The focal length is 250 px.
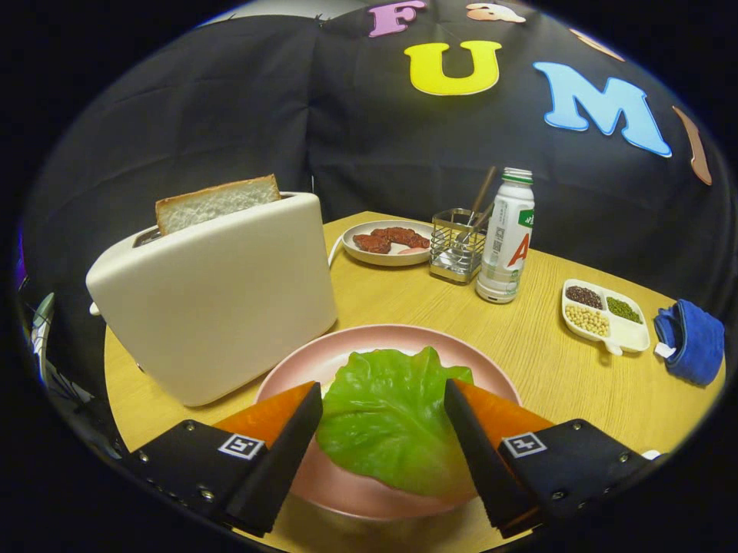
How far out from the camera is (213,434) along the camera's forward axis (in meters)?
0.062

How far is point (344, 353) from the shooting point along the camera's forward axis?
23.6 cm

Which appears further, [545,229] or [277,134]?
[277,134]

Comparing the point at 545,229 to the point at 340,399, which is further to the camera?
the point at 545,229

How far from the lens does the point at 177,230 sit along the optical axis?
0.457 feet

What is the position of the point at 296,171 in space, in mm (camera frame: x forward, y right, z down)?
(883, -290, -472)

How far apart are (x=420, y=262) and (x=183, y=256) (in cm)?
34.8

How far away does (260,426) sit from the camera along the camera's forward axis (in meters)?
0.084

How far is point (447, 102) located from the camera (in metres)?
0.505

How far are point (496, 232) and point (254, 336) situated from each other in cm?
28.9

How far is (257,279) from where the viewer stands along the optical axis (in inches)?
7.09

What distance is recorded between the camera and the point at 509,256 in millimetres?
272

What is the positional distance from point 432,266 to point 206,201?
1.064 feet

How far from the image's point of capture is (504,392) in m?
0.157

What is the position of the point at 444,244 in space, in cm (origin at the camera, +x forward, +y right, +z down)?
(36.6, 11.4, -5.6)

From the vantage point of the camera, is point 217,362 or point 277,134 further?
point 277,134

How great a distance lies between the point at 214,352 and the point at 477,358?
220 mm

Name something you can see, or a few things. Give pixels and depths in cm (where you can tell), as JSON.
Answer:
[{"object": "toaster", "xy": [220, 307], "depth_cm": 16.1}, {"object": "bottle", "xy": [506, 237], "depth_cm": 26.4}, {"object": "wire holder", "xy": [456, 246]}, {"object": "leafy greens", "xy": [384, 418], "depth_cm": 12.8}, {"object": "dish", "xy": [387, 242], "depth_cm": 48.5}, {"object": "bread slice", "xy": [215, 204], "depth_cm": 16.0}]
